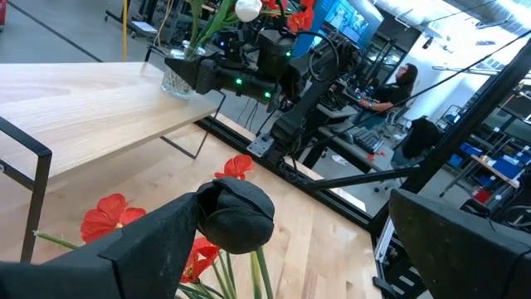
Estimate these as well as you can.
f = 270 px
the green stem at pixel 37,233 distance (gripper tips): 29 cm
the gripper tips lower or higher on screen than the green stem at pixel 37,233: higher
